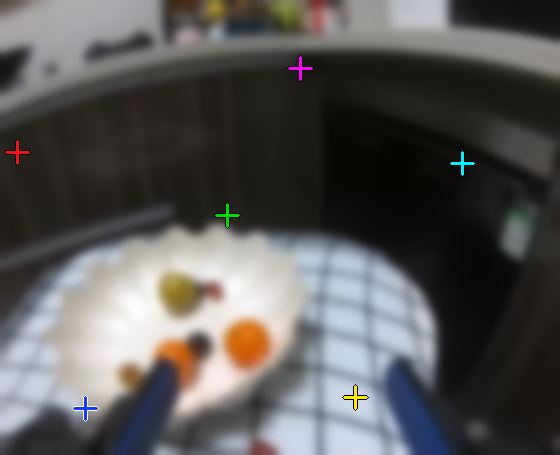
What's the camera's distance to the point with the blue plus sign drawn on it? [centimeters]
26.4 cm
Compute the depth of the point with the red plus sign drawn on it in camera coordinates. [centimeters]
57.4 cm
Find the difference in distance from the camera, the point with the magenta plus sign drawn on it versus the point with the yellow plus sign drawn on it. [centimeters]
49.9 cm
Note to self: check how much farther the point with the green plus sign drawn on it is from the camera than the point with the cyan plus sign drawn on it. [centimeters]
43.7 cm
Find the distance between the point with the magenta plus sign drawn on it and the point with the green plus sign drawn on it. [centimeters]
42.9 cm
